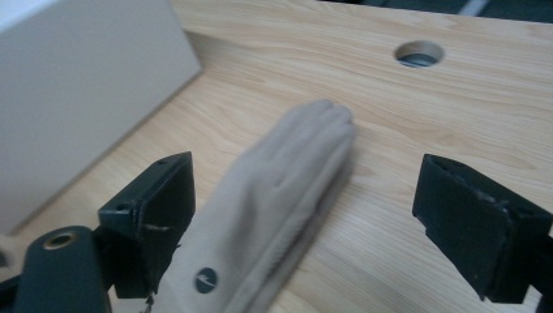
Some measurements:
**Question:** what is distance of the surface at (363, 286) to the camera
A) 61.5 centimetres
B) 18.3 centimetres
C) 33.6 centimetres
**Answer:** B

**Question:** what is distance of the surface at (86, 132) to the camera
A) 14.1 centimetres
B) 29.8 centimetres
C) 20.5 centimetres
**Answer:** B

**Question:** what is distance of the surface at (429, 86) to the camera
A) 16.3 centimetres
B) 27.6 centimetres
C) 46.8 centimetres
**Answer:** B

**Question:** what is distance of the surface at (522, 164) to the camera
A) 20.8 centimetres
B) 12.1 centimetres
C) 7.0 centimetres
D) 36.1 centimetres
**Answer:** A

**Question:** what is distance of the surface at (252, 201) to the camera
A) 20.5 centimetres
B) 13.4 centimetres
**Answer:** A

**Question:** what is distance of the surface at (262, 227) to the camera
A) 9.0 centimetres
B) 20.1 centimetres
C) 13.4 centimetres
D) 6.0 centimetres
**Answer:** B

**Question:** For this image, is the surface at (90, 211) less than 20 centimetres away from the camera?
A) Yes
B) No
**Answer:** B

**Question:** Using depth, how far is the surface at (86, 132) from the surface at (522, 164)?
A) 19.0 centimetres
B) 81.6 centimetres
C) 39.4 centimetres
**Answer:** C

